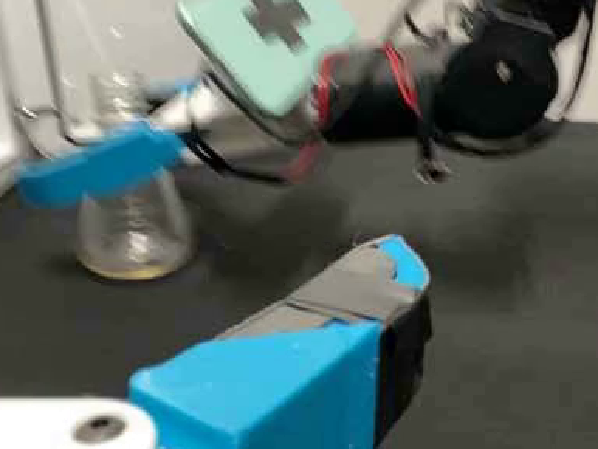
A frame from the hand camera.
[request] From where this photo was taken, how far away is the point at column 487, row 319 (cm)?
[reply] 43.6 centimetres
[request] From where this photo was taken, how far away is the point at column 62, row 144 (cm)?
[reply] 66.9 centimetres
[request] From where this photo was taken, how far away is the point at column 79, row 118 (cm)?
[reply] 66.8 centimetres
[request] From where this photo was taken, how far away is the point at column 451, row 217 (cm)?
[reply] 57.1 centimetres
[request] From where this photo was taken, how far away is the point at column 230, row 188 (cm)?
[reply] 64.0 centimetres
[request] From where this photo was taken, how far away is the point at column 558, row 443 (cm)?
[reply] 34.1 centimetres
